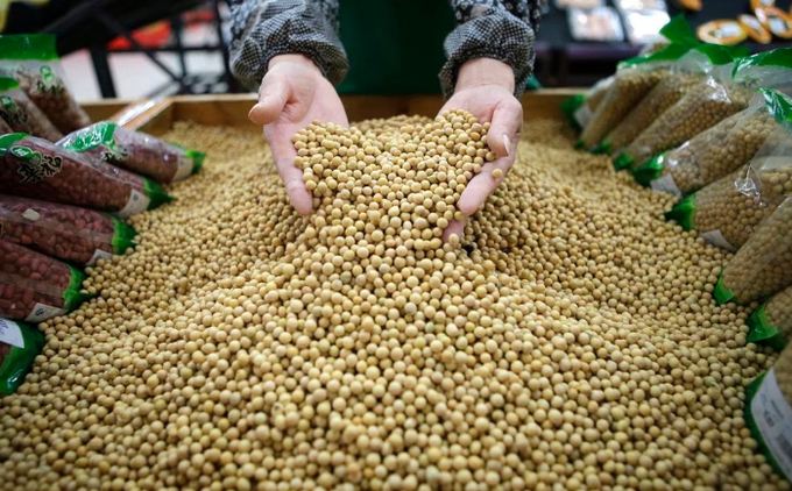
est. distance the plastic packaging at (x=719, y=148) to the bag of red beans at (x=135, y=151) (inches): 25.1
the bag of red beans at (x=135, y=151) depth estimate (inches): 32.0
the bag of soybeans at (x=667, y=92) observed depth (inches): 34.5
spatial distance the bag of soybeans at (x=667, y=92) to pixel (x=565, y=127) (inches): 8.8
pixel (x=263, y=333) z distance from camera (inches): 23.5
